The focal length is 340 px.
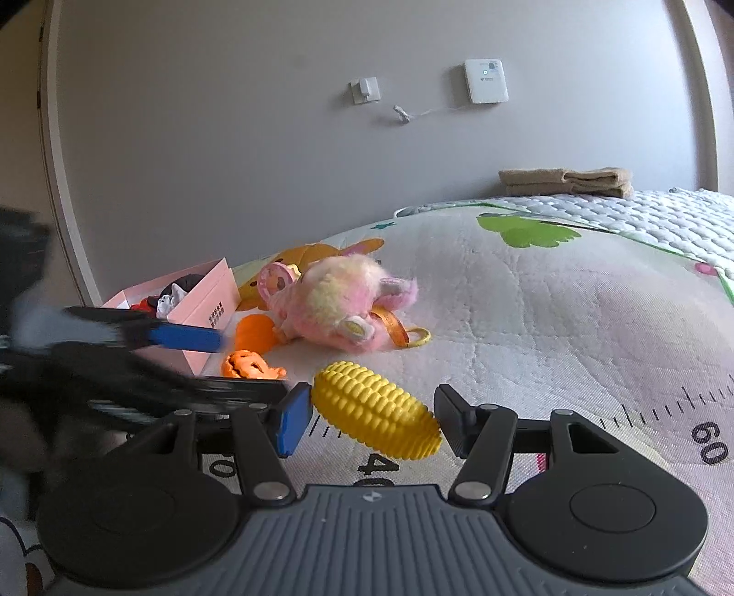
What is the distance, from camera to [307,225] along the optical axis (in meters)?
1.163

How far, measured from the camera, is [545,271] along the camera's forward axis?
31.1 centimetres

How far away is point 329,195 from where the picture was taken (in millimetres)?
1111

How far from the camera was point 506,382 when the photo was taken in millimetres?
211

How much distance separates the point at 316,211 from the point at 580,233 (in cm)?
91.3

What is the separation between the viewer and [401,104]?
0.956 metres

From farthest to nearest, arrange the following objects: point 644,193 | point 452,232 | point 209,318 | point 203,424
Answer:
point 644,193
point 452,232
point 209,318
point 203,424

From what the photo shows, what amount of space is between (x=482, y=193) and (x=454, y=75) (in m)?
0.416

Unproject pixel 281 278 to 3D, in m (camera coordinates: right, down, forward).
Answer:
(-0.108, -0.040, 0.400)

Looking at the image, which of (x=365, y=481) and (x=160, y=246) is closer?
(x=365, y=481)

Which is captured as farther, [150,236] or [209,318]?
[150,236]

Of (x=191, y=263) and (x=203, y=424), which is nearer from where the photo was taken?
(x=203, y=424)

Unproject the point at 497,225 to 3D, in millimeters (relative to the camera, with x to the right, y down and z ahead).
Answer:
(172, -119, 443)

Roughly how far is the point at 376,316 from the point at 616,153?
4.395ft

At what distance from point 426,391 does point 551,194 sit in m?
0.954

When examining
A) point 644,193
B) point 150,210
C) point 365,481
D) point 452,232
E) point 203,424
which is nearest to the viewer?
point 203,424

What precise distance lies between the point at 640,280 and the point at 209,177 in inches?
49.85

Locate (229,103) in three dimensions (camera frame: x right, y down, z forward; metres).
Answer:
(-0.490, -0.715, 0.959)

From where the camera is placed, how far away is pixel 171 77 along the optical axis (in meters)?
0.895

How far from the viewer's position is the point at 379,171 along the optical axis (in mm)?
1066

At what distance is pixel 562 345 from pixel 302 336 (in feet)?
0.686

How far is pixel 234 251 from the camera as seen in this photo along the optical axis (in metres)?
1.215

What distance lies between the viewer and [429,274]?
0.372 metres
